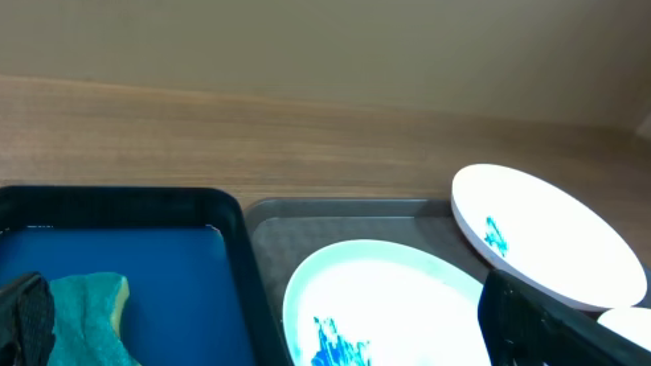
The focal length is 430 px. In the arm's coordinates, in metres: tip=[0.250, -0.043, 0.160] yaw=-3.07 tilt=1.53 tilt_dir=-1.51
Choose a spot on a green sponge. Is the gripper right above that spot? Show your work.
Green sponge: pixel (90, 354)
Where the gripper would land: below the picture
Gap right in the picture ≈ -0.064 m
Gap up in the picture ≈ 0.077 m
Picture right, in the arm's axes = (cos(yaw), sin(yaw)) = (cos(-3.07), sin(-3.07)) = (-0.997, -0.072)
Picture up, in the arm's axes = (-sin(yaw), cos(yaw)) = (0.072, -0.997)
Move = gap right × picture right + gap up × picture up = -0.064 × (-0.997, -0.072) + 0.077 × (0.072, -0.997) = (0.069, -0.072) m
Goal = tip + move = (0.250, -0.043) + (0.069, -0.072) = (0.319, -0.115) m
Length of the move = √(0.069² + (-0.072)²) = 0.100 m
Lined up (within 0.02 m)? 0.100 ≥ 0.02, so no
